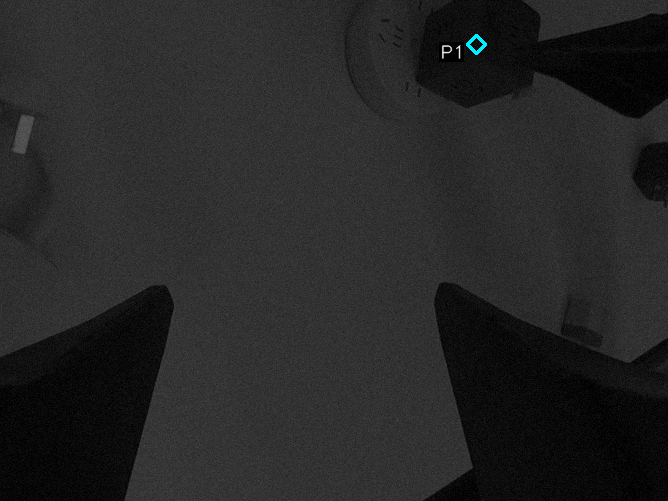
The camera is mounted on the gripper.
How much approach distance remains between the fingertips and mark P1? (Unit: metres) 0.213
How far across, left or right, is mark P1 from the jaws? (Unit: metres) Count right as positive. +0.116
